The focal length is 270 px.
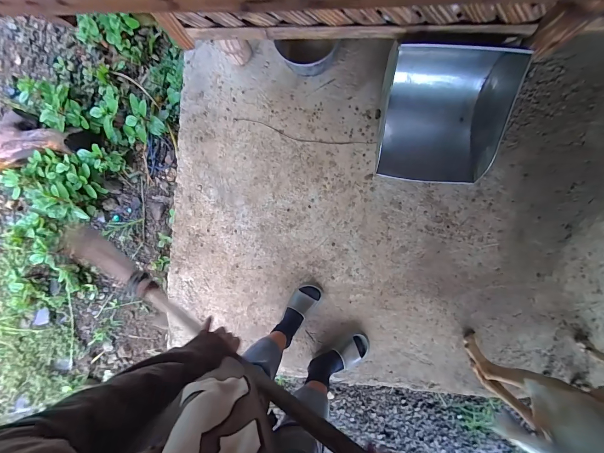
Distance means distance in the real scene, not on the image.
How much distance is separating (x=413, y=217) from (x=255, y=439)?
1.007 m

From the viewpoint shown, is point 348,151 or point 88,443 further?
point 348,151

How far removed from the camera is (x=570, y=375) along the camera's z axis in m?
1.002

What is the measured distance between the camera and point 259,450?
0.223m

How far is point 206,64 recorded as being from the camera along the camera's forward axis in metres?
1.179

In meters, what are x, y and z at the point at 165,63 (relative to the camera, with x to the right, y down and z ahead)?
(-0.786, -0.939, 1.573)

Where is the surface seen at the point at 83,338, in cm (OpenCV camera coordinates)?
(-118.0, 60.4, 147.3)

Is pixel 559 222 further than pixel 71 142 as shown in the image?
No

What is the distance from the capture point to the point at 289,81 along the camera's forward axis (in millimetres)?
1141

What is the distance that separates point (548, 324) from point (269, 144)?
128.7 centimetres

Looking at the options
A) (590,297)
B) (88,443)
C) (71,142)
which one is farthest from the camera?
(71,142)

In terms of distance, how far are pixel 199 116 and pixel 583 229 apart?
159.2cm

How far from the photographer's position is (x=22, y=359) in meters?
1.481

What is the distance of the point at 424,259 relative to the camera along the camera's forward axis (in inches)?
42.51

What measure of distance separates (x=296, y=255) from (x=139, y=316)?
983mm

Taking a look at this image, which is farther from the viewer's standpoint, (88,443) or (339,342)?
(339,342)

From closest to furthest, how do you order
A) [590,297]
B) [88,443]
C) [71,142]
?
[88,443] < [590,297] < [71,142]

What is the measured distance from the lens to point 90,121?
1.470m

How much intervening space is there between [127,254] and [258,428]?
59.48 inches

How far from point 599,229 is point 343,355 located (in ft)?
3.601

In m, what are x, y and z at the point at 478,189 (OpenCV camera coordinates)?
(0.691, -0.145, 1.067)

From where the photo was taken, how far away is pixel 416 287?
42.68 inches

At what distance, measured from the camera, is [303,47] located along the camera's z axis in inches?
43.51
